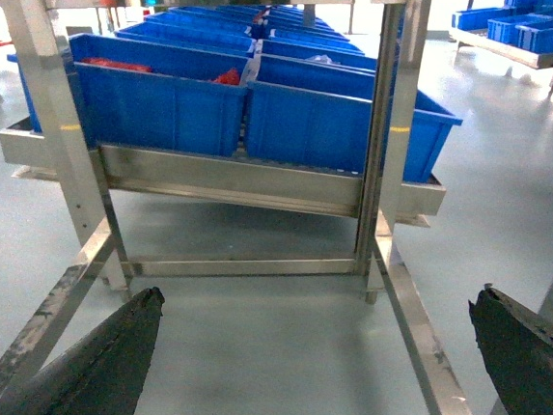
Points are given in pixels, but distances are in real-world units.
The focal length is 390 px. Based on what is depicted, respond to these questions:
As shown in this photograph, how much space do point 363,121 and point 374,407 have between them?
576 mm

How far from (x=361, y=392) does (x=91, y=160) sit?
25.85 inches

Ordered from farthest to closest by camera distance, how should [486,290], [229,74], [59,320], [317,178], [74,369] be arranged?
[229,74] > [317,178] > [59,320] > [486,290] > [74,369]

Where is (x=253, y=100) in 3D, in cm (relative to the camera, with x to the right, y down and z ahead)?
(-4.8, -22.5, 81.0)

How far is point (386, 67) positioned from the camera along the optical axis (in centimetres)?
69.4

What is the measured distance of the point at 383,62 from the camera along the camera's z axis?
0.698 metres

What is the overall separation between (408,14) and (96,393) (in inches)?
26.41

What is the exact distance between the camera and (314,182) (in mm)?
855

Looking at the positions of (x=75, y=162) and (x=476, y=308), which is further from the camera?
(x=75, y=162)

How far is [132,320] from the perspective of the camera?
8.6 cm

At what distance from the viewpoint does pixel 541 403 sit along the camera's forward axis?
74 mm

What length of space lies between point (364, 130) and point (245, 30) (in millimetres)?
1114

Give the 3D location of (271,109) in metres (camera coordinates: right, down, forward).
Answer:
(-0.010, -0.211, 0.827)

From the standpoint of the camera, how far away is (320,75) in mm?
1119

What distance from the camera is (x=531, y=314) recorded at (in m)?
0.082

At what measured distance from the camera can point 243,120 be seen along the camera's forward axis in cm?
89.0

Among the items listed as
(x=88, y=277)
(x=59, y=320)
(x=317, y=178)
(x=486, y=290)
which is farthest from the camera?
(x=317, y=178)

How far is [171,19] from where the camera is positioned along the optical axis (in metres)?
1.744

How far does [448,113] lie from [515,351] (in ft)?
2.984

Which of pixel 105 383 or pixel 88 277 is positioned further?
pixel 88 277

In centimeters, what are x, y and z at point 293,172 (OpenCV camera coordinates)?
(3.8, -7.7, 84.0)

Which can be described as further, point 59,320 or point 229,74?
point 229,74

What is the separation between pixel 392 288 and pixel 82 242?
0.668 m
